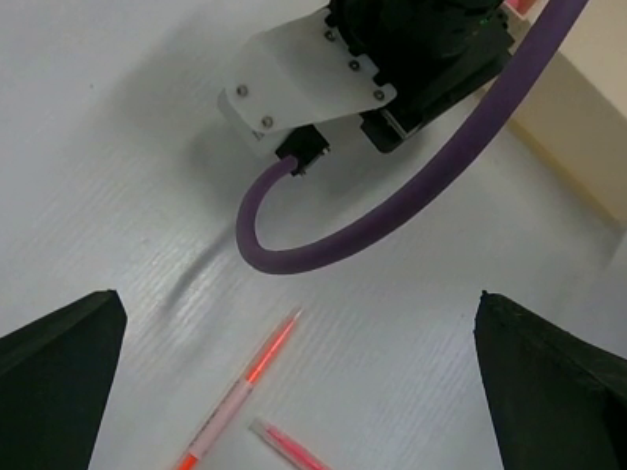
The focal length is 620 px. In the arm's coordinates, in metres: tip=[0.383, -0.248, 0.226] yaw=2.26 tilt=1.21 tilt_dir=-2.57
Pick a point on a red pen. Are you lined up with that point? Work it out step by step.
Red pen: pixel (274, 436)
Spot straight below the gripper: (199, 380)
Error right in the image: about 0.044 m
Error up in the image: about -0.030 m
Image right, in the arm's axes = (cos(yaw), sin(yaw)) = (cos(2.26), sin(2.26)) = (-0.636, 0.772)
Image up, in the arm's axes = (-sin(yaw), cos(yaw)) = (-0.772, -0.636)
Move = error right * image right + error up * image up = 0.044 * (-0.636, 0.772) + (-0.030) * (-0.772, -0.636) = (-0.005, 0.053) m
Goal = tip + move = (0.383, -0.248) + (-0.005, 0.053) = (0.378, -0.195) m
Distance to move = sqrt((-0.005)^2 + 0.053^2) = 0.053 m
Lined up (within 0.02 m)? 0.053 >= 0.02, so no
